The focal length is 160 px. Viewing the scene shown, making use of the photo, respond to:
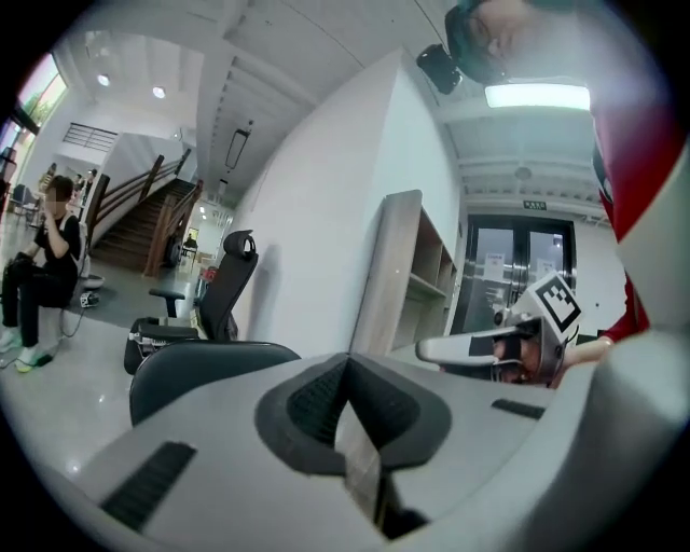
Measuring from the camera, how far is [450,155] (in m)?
1.203

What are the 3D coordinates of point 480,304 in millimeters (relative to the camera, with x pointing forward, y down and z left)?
(2060, 431, -2055)

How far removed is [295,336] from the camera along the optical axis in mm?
590

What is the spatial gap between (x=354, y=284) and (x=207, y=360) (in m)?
0.406

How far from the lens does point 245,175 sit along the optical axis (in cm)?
273.0

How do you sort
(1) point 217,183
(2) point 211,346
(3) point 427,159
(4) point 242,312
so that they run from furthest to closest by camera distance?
(1) point 217,183 > (4) point 242,312 > (3) point 427,159 > (2) point 211,346

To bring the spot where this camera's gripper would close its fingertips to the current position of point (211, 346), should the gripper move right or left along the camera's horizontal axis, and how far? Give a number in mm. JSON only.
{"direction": "left", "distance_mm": 284}

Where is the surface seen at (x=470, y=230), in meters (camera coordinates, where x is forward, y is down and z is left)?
(2.281, -0.779, -2.083)

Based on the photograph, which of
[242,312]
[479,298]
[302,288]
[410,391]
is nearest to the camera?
[410,391]

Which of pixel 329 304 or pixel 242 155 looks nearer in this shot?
pixel 329 304

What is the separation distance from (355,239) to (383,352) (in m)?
0.333

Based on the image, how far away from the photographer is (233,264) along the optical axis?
82.3 centimetres

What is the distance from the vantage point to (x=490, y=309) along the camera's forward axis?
1954 millimetres

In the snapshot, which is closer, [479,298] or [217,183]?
[479,298]

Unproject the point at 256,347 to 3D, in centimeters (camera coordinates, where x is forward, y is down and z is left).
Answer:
(33.2, 16.6, 20.9)

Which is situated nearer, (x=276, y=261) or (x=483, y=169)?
(x=276, y=261)

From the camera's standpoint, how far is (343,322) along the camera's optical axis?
0.469 m

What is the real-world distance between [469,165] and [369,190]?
209.2cm

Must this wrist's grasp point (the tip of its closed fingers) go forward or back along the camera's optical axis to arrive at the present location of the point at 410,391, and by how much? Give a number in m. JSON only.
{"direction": "back", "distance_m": 0.052}

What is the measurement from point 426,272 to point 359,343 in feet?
1.395

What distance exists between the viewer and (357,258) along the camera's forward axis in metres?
0.471

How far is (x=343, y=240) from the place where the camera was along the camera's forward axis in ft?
1.675

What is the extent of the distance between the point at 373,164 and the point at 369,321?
20.21 inches

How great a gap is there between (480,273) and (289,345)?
279.7 centimetres

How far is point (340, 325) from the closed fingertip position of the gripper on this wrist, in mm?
365

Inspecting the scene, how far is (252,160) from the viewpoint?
2330 millimetres

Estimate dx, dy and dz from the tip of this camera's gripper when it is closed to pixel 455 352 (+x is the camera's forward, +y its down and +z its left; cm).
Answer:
(2.4, 2.1, -10.0)
